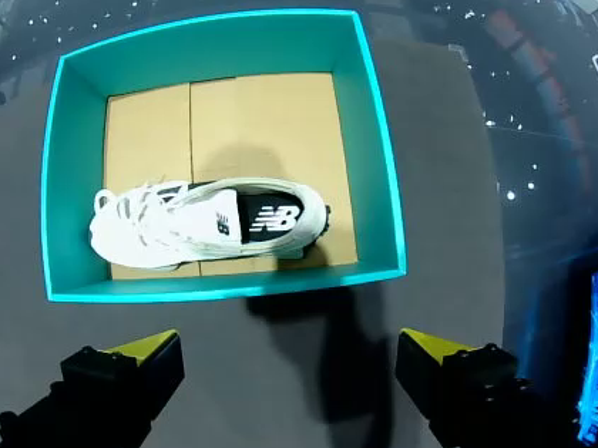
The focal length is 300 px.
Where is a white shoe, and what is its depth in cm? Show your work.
Position in the image: (205, 221)
Edge pixels: (206, 183), (214, 261)
Size in the image = sqrt((214 - 206)**2 + (261 - 183)**2) = 78 px
Physical size ~ 8.3 cm
Depth = focal length * physical size / size in the image = 300 * 8.3 / 78 = 31.9 cm
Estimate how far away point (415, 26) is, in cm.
44.1
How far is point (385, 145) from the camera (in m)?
0.274
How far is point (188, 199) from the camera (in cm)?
29.6
